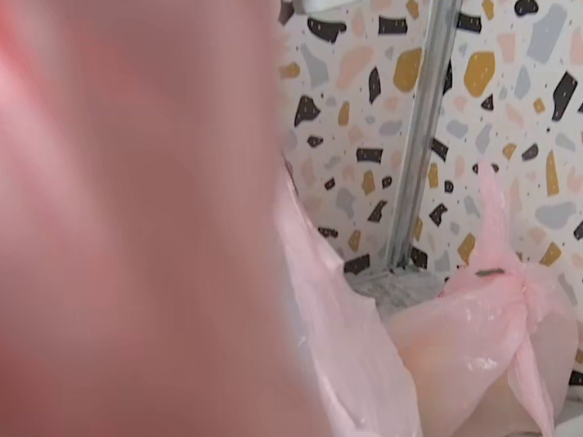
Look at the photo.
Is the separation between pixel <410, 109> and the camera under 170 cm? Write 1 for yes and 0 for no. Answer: 1
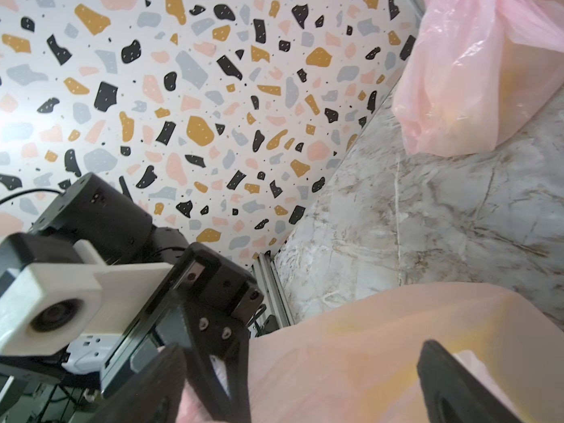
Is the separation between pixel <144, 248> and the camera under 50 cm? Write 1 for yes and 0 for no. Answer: 1
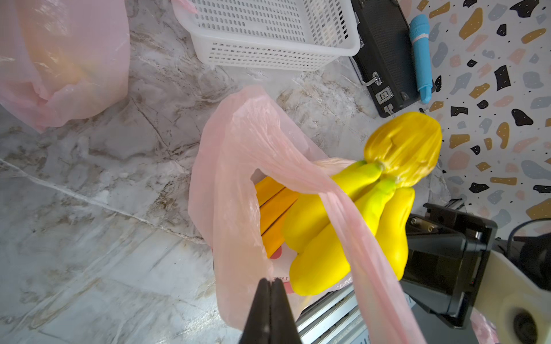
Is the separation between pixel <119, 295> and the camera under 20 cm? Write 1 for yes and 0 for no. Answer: 0
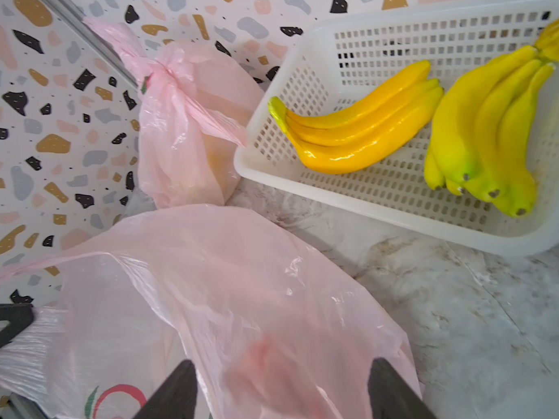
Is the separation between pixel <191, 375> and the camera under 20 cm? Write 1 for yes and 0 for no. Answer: 1
